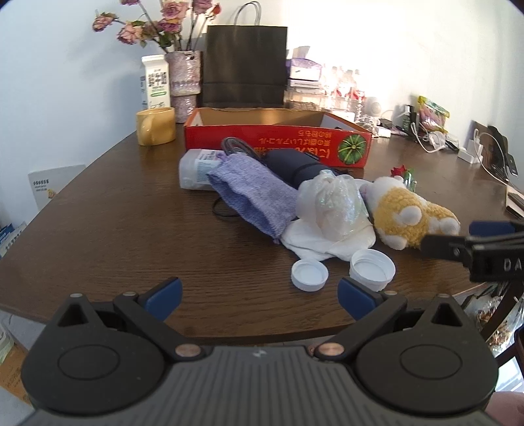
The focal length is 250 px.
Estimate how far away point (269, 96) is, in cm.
68.7
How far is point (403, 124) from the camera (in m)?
0.831
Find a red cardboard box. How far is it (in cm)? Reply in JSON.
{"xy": [341, 144], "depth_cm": 39.4}
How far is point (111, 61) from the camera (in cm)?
63.6
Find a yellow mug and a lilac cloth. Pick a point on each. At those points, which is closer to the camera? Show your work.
Yellow mug: at (155, 123), depth ≈ 46.9 cm
Lilac cloth: at (248, 187), depth ≈ 22.6 cm
Comparison: 22.6 < 46.9
Answer: lilac cloth
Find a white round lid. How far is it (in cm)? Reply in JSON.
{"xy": [310, 275], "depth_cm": 18.9}
